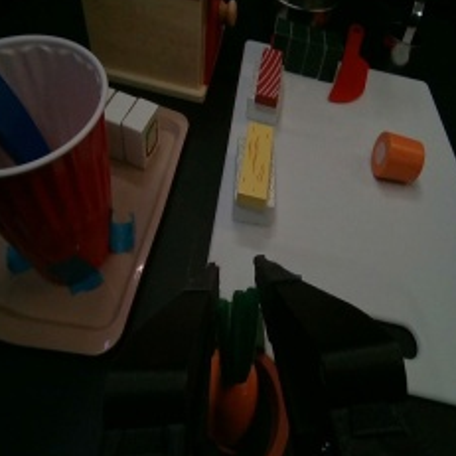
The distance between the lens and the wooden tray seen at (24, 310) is 0.22 metres.
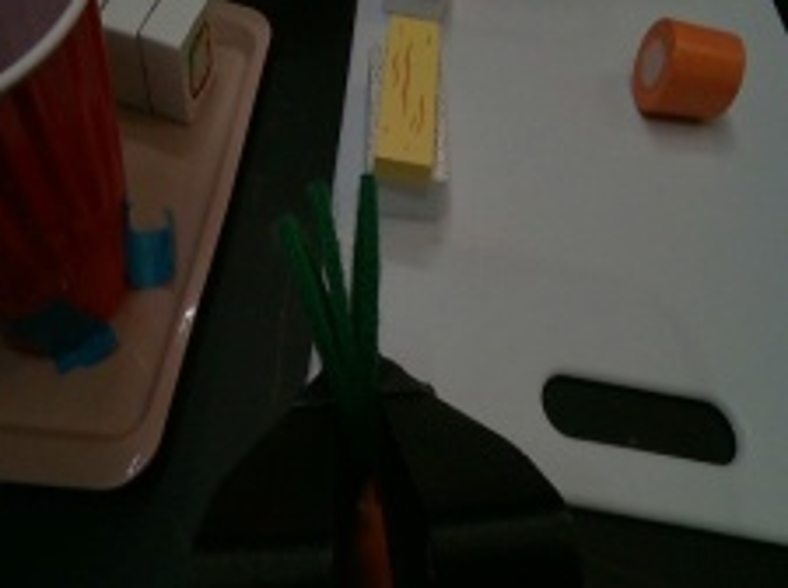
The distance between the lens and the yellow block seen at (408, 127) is 0.23 metres.
